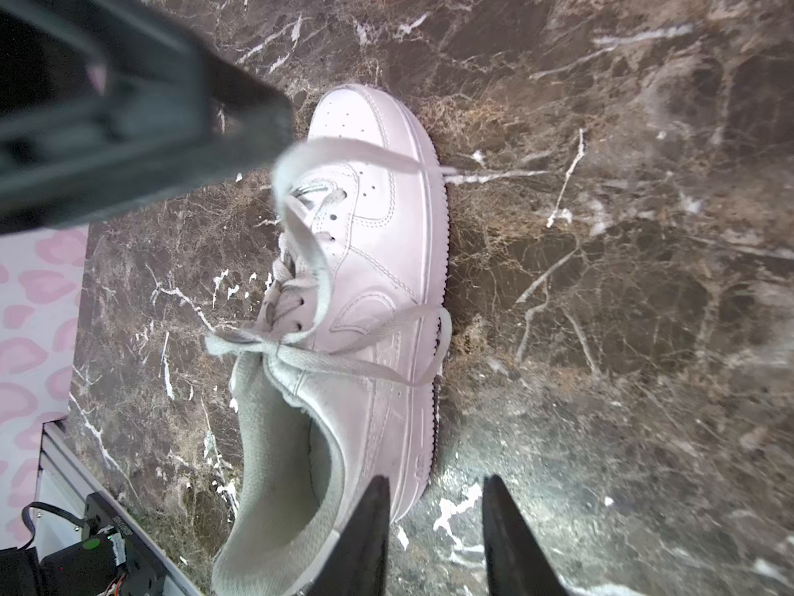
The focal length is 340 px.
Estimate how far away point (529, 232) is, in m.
0.210
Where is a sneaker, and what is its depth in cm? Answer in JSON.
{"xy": [338, 362], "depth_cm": 16.5}
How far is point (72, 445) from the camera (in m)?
0.530
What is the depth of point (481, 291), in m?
0.224
